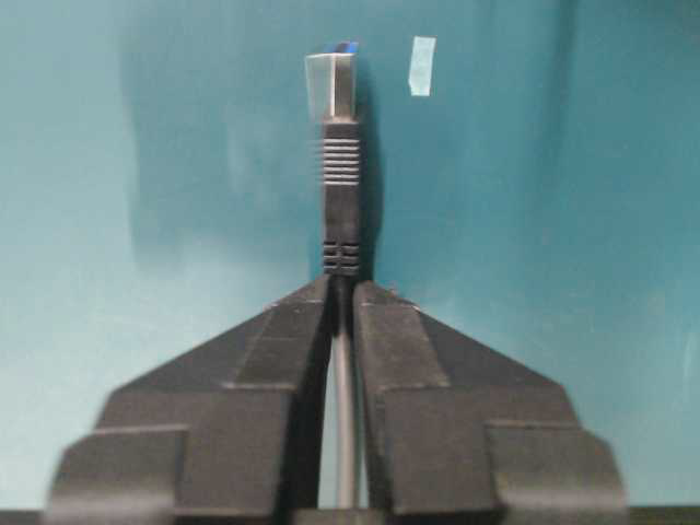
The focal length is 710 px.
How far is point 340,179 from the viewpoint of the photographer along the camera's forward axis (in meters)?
0.16

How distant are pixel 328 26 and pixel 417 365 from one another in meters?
0.07

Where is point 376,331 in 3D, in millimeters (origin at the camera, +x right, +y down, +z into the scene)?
(5, 9, 113)

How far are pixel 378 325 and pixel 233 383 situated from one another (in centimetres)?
3.7

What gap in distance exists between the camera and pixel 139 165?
0.15m

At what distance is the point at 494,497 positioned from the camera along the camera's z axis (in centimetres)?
6.7

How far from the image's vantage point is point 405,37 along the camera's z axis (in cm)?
13.6

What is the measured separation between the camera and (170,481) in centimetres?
6.8

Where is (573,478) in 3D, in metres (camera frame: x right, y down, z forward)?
(0.022, 0.020, 0.069)

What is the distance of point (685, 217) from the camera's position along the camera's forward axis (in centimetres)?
15.3

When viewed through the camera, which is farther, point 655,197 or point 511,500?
point 655,197

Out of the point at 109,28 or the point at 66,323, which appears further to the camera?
the point at 66,323

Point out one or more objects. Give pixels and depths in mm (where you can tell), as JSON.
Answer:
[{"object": "USB cable", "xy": [345, 439]}, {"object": "plug", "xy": [337, 163], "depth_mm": 156}]

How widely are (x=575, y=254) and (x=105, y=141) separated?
0.337 ft

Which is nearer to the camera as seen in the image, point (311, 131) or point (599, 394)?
point (311, 131)

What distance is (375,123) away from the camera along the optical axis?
142mm

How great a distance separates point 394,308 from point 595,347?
0.06m

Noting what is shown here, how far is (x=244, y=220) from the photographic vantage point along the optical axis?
152 millimetres
